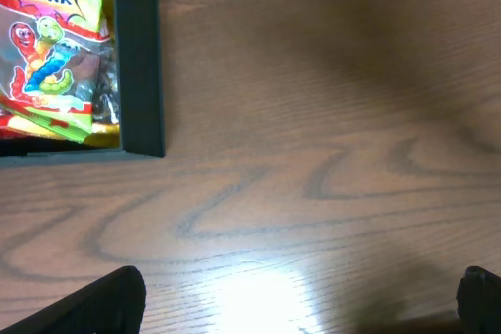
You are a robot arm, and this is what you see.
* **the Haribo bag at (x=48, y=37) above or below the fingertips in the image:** above
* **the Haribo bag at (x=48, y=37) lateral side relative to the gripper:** left
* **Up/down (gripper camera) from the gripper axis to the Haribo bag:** up
